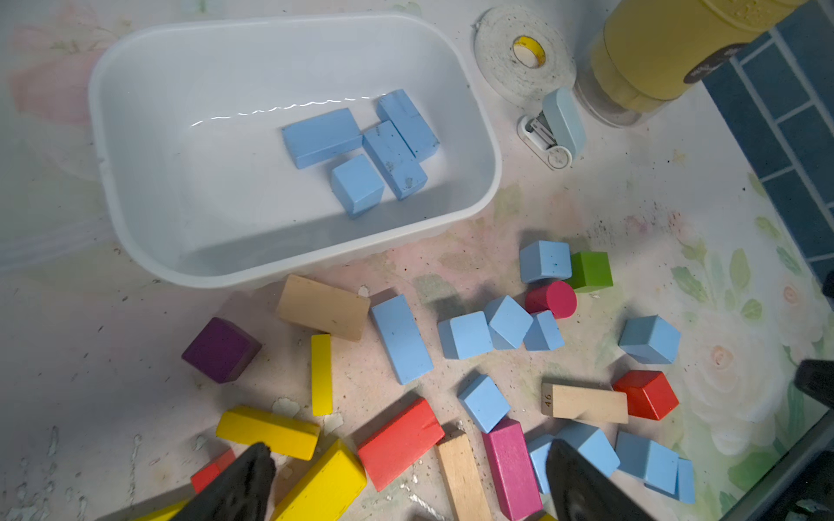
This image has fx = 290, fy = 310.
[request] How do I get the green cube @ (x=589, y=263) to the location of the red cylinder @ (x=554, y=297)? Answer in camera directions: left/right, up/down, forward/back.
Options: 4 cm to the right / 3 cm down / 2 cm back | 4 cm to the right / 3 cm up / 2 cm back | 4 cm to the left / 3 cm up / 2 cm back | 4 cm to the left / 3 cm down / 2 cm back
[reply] 4 cm to the left / 3 cm down / 2 cm back
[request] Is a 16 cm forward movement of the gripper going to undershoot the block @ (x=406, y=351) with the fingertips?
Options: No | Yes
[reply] No
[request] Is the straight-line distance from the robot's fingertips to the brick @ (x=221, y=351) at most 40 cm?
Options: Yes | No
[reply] Yes
